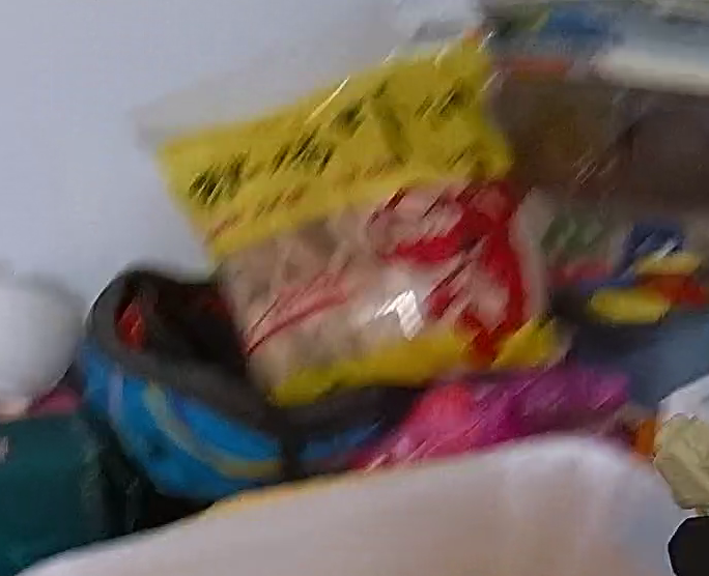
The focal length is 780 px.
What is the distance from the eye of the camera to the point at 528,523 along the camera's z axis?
34.0 centimetres

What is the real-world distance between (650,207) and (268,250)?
0.28 meters

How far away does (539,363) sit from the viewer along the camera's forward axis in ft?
1.72

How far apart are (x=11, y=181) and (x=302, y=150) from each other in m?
0.22

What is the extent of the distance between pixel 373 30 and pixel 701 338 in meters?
0.33

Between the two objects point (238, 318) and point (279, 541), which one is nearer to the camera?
point (279, 541)

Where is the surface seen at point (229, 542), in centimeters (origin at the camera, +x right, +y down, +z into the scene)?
(-4.7, 9.5, 27.7)

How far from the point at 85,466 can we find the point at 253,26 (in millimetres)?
354

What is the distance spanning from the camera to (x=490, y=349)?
506 millimetres

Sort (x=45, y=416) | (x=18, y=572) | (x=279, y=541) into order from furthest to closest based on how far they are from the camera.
(x=45, y=416)
(x=18, y=572)
(x=279, y=541)

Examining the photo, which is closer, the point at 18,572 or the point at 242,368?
the point at 18,572

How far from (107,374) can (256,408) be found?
0.10 meters

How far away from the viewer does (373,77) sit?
577 millimetres

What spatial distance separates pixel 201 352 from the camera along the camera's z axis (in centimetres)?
51.5

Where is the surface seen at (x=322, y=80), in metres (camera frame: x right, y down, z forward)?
(-0.021, -0.161, 0.581)

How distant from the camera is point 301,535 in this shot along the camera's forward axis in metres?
0.29

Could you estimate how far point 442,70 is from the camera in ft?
1.88

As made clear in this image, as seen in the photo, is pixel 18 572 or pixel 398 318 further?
pixel 398 318

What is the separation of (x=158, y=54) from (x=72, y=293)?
20.2 cm

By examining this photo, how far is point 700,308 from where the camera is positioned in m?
0.51

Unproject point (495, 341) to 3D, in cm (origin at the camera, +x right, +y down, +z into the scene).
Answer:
(9.3, 3.3, 50.5)

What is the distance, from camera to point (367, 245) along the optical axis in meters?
0.52

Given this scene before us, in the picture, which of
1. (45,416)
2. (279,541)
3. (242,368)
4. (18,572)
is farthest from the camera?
(242,368)
